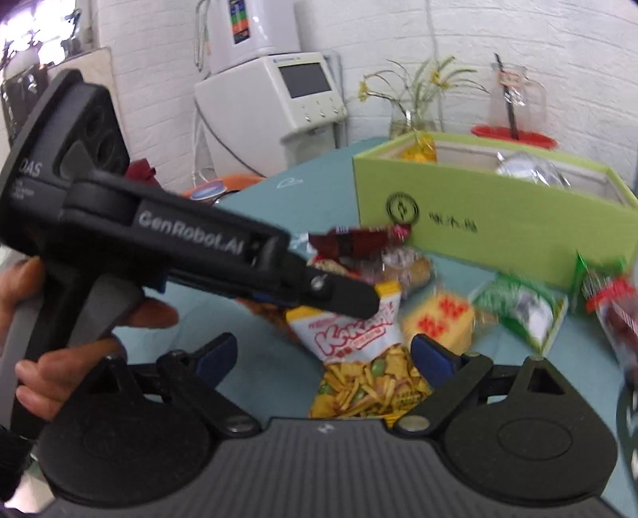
Input: How far are the surface at (213,256) and the surface at (580,334) from each other?
Output: The distance is about 25.4 cm.
Input: If I'm looking through this camera, how far away is the surface at (336,35)?
Output: The surface at (336,35) sits about 67.8 cm away.
Input: closer to camera: the surface at (213,256) or the surface at (558,323)?
Output: Should be the surface at (213,256).
Input: Range to the surface at (105,368)?
Output: It's about 6.7 cm away.
Input: How much distance separates the camera from the surface at (433,334)?
Output: 17.2 cm.
